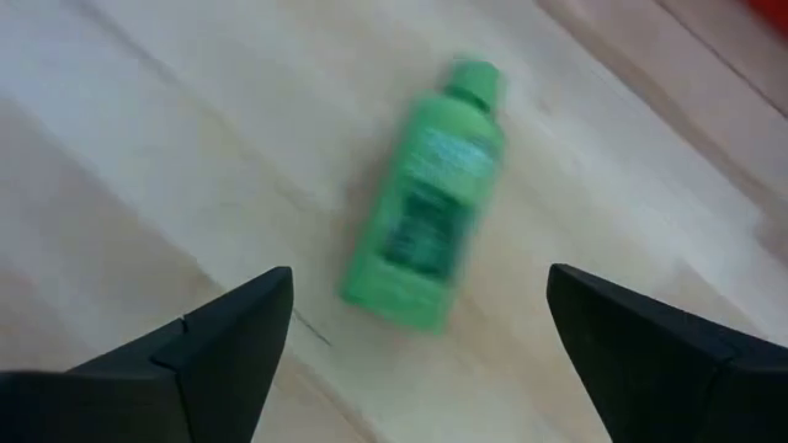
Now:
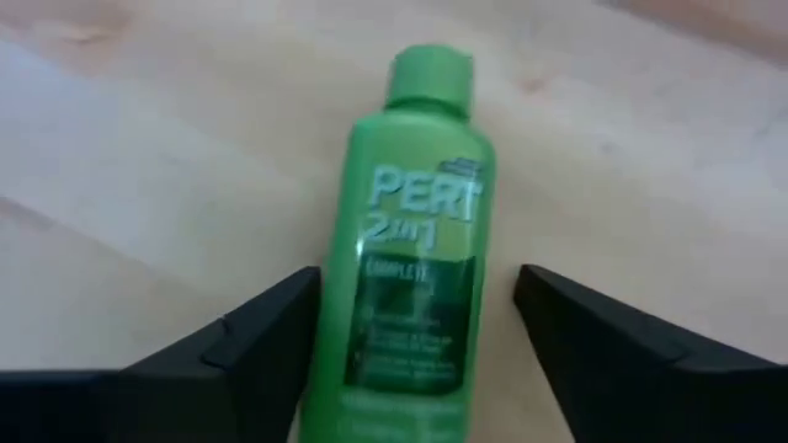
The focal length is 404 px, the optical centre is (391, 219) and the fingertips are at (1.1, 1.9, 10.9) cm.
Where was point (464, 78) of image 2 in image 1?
[493, 84]
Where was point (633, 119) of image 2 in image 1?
[600, 152]
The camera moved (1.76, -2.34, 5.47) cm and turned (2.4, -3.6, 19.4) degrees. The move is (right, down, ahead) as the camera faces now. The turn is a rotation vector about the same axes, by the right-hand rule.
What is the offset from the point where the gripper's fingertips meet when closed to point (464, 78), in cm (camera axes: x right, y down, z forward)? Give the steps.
Match in image 1: (493, 84)
Lens distortion: small
With the camera's turn undone = (493, 84) rotated by (-2.4, 3.6, -19.4) degrees = (470, 70)
Parallax in y = 70 − 78 = -8 px, too small to triangulate
Depth by eye ≈ 8.9 cm
Right of the camera = (x − centre x) × depth / focal length = (464 − 391) × 8.9 / 404 = 1.6 cm
Down from the camera = (y − centre y) × depth / focal length = (78 − 219) × 8.9 / 404 = -3.1 cm
From the fingertips = (right, down, depth) − fingertips = (1.6, -3.1, 8.9) − (1.1, 1.9, 10.9) = (0.5, -5.0, -2.0) cm
Would the fingertips close on that exact spot? no
